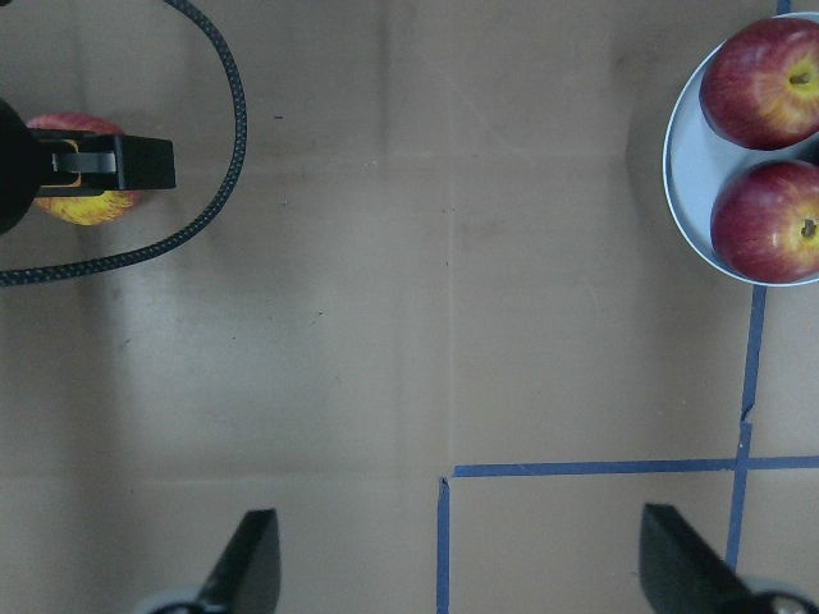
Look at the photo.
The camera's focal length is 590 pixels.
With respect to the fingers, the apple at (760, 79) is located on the right.
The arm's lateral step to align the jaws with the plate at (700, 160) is nineteen centimetres to the right.
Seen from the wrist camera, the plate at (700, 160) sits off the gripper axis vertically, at fourteen centimetres up.
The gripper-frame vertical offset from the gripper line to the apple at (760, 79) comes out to seventeen centimetres up.
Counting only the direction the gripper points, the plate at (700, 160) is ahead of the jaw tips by twenty-seven centimetres.
